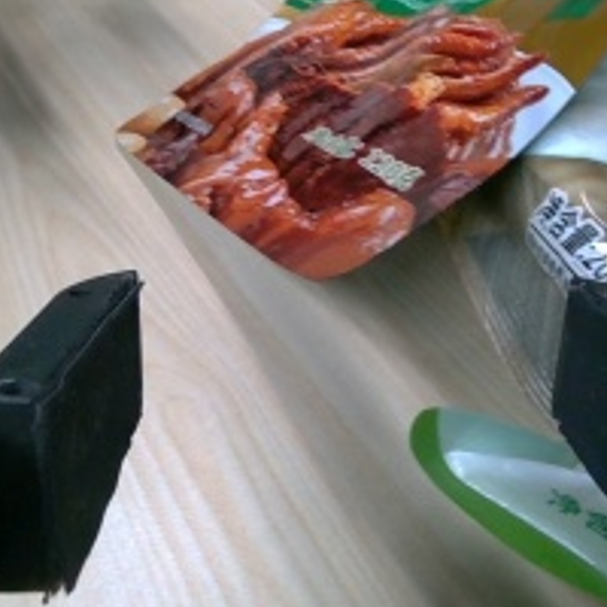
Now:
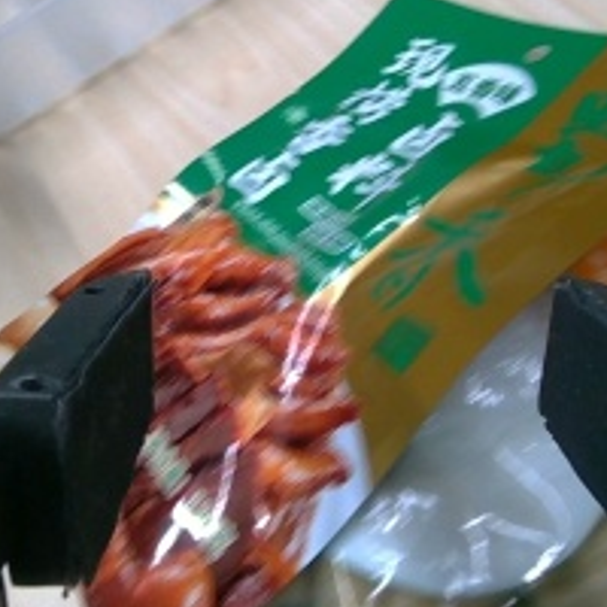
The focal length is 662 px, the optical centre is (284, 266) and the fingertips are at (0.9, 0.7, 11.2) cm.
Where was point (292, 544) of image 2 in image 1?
[495, 150]
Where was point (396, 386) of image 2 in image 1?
[578, 29]
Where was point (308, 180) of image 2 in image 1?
out of view
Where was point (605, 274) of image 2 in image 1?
out of view
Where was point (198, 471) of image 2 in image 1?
[372, 139]
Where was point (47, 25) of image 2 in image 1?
out of view
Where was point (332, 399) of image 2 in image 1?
[507, 65]
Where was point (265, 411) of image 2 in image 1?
[438, 84]
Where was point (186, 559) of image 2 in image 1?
[371, 199]
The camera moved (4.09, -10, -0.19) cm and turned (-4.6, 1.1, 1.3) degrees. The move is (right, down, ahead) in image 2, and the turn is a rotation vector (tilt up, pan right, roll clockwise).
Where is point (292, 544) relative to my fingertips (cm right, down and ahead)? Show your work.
In image 1: (495, 150)
Lens distortion: small
Corrected for the turn = (495, 150) rotated by (4.6, -1.1, -1.3) degrees = (481, 90)
Disparity in y = 90 − 544 = -454 px
Pixels from centre = 90 − 266 = -176 px
Depth = (focal length × move down − pixels from centre × move ahead) / disparity = (662 × (-10) − (-176) × (-0.19)) / (-454) = (-6620 − 33.44) / (-454) = -6653.44 / (-454) = 14.7 cm
Right of the camera = (x − centre x) × depth / focal length = (292 − 284) × 14.7 / 662 = 0.2 cm
Down from the camera = (y − centre y) × depth / focal length = (544 − 266) × 14.7 / 662 = 6.2 cm
Offset = (right, down, depth) − fingertips = (0.2, 6.2, 14.7) − (0.9, 0.7, 11.2) = (-0.7, 5.5, 3.5) cm
Between the fingers? no
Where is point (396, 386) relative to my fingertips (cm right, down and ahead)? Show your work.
In image 1: (578, 29)
Lens distortion: small
Corrected for the turn = (578, 29) rotated by (4.6, -1.1, -1.3) degrees = (566, -37)
Disparity in y = -37 − 386 = -423 px
Pixels from centre = -37 − 266 = -303 px
Depth = (focal length × move down − pixels from centre × move ahead) / disparity = (662 × (-10) − (-303) × (-0.19)) / (-423) = (-6620 − 57.57) / (-423) = -6677.57 / (-423) = 15.8 cm
Right of the camera = (x − centre x) × depth / focal length = (396 − 284) × 15.8 / 662 = 2.7 cm
Down from the camera = (y − centre y) × depth / focal length = (386 − 266) × 15.8 / 662 = 2.9 cm
Offset = (right, down, depth) − fingertips = (2.7, 2.9, 15.8) − (0.9, 0.7, 11.2) = (1.8, 2.2, 4.6) cm
Between the fingers? no
